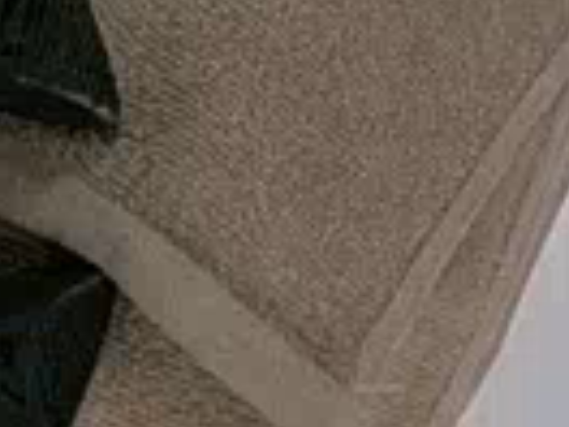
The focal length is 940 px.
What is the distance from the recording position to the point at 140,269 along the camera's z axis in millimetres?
210

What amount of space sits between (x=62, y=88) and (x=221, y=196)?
52 millimetres

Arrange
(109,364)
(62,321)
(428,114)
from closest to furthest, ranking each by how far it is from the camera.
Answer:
1. (62,321)
2. (109,364)
3. (428,114)

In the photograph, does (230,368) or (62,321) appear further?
(230,368)

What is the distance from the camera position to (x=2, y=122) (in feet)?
0.652

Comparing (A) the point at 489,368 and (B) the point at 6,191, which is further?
(A) the point at 489,368

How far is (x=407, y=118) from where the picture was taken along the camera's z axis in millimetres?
241

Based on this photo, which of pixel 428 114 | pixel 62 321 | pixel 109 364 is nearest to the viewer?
pixel 62 321

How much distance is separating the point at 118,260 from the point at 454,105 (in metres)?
0.096

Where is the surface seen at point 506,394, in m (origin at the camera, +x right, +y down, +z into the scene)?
(0.066, 0.054, 0.273)

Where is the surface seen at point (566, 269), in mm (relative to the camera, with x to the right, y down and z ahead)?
(87, 17, 281)

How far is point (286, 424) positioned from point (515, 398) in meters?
0.082

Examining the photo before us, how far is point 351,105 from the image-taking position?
9.22 inches

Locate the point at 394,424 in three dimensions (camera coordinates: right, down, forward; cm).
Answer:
(3.0, 5.6, 24.7)

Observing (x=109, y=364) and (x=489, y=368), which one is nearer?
(x=109, y=364)

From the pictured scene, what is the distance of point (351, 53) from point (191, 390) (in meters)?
0.090

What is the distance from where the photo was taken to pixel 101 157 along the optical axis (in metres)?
0.210

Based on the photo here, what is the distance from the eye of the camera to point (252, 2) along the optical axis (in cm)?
22.3

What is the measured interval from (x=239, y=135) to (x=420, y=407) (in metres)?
0.089

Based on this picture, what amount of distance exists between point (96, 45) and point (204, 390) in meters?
0.085

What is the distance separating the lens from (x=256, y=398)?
0.223 metres

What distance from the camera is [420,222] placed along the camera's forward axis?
24.3 centimetres

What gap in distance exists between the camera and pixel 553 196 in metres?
0.267
